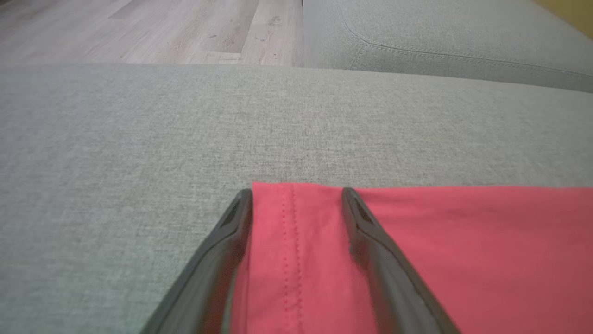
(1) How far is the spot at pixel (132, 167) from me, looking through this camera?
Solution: 111 mm.
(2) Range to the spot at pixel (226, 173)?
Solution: 110 mm.
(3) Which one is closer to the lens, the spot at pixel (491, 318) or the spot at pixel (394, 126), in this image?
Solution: The spot at pixel (491, 318).
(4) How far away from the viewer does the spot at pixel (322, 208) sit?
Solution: 100 mm.
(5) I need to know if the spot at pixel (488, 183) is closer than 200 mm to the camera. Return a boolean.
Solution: True
